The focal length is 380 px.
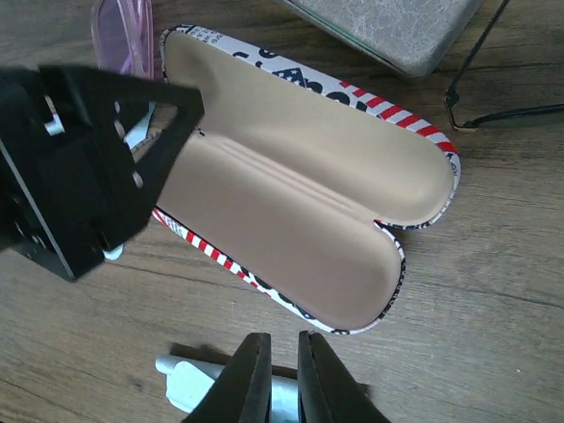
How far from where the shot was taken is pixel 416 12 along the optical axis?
0.148 metres

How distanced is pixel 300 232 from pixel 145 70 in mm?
150

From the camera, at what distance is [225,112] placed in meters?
0.208

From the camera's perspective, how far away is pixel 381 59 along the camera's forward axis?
0.164m

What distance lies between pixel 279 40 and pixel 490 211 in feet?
0.461

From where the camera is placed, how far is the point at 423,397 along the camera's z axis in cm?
19.6

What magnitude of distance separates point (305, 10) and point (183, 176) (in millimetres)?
109

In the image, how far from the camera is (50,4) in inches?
10.73

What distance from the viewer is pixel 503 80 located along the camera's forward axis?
16.9cm

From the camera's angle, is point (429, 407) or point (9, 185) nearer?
point (9, 185)

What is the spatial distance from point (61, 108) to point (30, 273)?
0.827ft

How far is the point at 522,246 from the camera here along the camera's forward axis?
17.2 centimetres

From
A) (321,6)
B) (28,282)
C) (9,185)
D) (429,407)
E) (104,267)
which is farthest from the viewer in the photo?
(28,282)

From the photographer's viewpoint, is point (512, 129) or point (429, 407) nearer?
point (512, 129)

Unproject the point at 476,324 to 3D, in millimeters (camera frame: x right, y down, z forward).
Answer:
(95, 56, 183)

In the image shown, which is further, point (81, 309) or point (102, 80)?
point (81, 309)

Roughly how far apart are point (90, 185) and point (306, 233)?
10.4cm

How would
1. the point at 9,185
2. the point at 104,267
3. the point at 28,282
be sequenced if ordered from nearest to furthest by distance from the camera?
1. the point at 9,185
2. the point at 104,267
3. the point at 28,282

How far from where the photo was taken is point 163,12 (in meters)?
0.235

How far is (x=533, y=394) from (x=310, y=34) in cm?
21.1

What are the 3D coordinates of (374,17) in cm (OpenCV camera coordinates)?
(3.8, -7.9, 15.5)

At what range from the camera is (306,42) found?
0.202m

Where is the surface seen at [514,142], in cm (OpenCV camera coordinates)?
(10.5, -3.1, 16.9)
